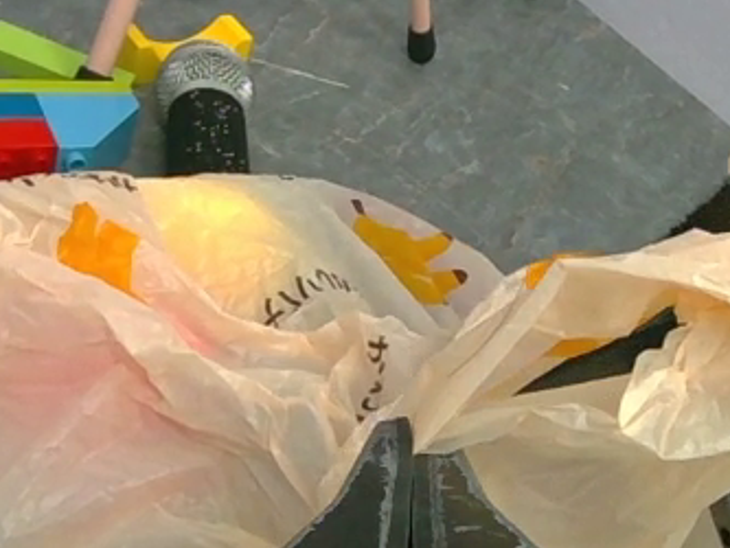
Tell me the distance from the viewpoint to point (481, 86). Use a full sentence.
The picture puts point (481, 86) at a depth of 26.8 inches.
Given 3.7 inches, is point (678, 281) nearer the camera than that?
Nope
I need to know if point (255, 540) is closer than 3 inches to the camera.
Nope
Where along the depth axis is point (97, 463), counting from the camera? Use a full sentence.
From where the picture was taken, point (97, 463) is about 8.7 inches away.
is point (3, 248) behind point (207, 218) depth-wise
Nope
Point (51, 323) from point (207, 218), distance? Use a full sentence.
The estimated distance from point (207, 218) to point (51, 323) is 3.6 inches.
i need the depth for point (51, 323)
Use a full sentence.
Looking through the camera, point (51, 323) is about 9.3 inches away.
